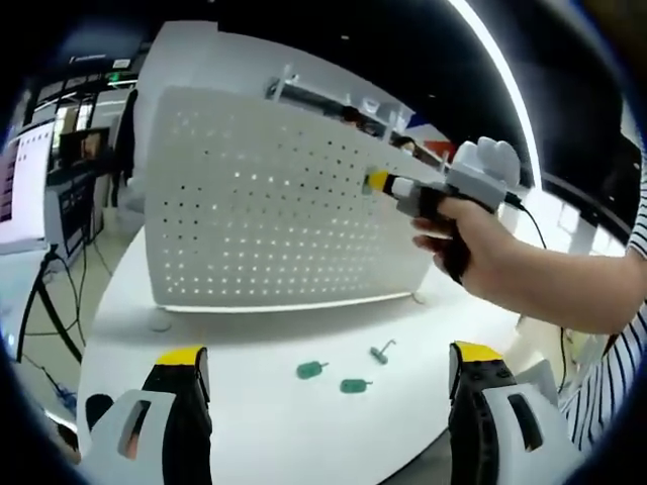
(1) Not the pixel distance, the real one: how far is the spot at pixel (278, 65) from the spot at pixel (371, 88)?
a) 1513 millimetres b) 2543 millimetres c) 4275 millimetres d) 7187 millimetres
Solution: a
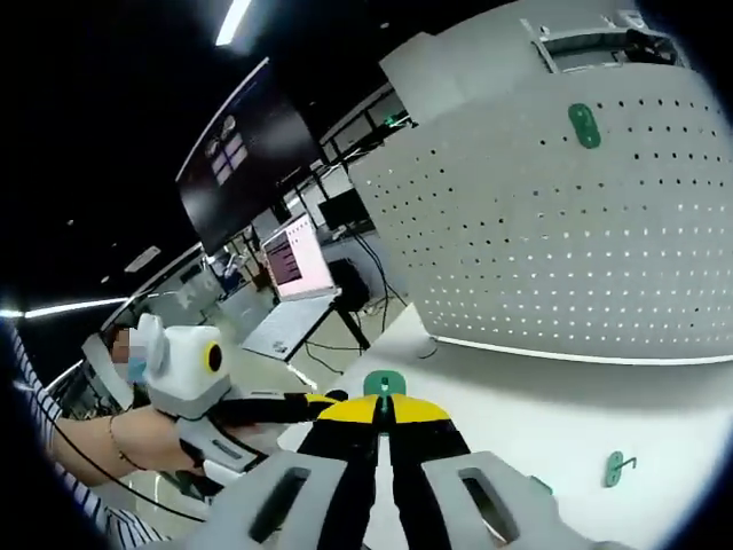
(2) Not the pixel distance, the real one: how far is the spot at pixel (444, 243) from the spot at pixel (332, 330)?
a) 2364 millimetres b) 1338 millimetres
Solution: a
